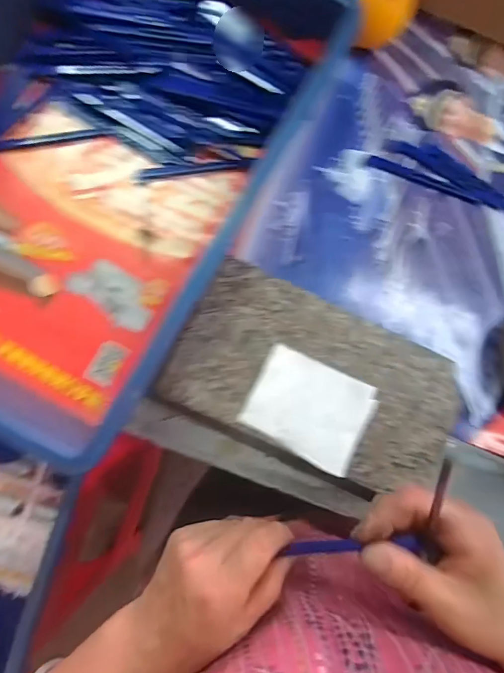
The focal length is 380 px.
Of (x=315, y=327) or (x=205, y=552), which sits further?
(x=315, y=327)

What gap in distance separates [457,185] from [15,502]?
628mm

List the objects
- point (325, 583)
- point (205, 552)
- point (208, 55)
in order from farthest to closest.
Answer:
point (208, 55)
point (325, 583)
point (205, 552)

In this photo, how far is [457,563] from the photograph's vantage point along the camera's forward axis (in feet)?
0.708

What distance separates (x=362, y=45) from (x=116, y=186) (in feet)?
0.927

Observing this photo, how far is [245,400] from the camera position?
32.0 cm

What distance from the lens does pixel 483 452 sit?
1.140ft

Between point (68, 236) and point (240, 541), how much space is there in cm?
29.6

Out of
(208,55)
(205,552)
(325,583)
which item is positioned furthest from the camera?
(208,55)

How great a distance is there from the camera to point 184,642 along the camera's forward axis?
8.99 inches

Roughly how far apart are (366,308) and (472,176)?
173mm

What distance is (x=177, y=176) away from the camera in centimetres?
36.1

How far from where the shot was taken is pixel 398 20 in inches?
14.24

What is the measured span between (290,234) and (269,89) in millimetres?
132

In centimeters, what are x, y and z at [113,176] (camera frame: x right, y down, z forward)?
(-13.1, -15.1, 36.1)

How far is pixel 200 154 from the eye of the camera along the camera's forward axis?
0.358m

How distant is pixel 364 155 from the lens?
376 mm

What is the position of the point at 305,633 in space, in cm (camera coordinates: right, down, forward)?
(3.4, 18.8, 24.2)

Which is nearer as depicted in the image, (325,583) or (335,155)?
(325,583)

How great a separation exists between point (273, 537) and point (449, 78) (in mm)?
461

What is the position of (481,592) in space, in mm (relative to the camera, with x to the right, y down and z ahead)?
(126, 140, 210)

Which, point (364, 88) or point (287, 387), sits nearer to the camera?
point (287, 387)

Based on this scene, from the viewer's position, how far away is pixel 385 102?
386mm
